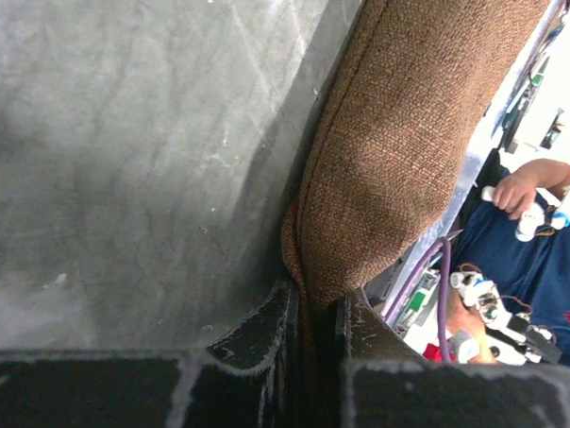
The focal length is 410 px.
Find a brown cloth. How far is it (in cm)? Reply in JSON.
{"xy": [433, 49], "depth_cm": 11.0}
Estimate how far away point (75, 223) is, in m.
0.066
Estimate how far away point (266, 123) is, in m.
0.100
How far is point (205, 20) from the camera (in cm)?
6.9
